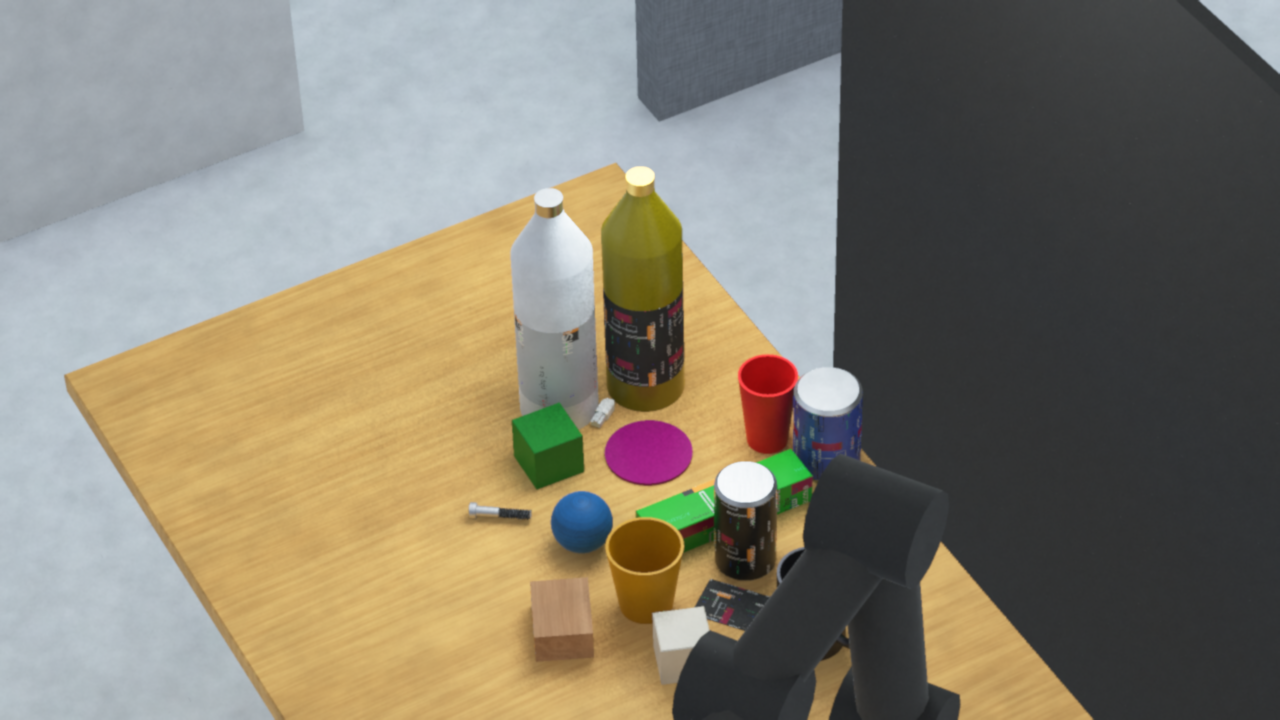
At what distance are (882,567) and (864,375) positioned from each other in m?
1.52

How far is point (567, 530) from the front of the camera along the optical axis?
3.65 metres

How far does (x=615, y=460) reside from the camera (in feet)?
12.43

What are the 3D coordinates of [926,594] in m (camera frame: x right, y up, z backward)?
(0.303, -0.248, -3.645)

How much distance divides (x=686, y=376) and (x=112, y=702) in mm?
1254

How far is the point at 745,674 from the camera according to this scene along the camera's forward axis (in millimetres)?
3101

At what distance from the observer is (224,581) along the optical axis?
144.82 inches

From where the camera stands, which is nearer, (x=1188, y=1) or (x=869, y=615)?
(x=869, y=615)

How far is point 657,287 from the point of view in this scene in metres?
3.72

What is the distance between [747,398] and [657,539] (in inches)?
8.35

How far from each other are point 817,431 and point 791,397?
56 mm

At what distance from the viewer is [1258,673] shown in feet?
12.69

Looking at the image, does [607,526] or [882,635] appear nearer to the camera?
[882,635]

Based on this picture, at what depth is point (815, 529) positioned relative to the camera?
305.5 cm

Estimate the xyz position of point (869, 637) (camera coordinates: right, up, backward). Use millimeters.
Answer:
(211, -255, -3174)

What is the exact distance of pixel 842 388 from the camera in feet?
12.18

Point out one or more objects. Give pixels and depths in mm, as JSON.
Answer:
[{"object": "coaster", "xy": [648, 452], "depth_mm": 3797}, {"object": "cup", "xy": [644, 566], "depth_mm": 3645}]

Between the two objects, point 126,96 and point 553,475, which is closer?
point 553,475
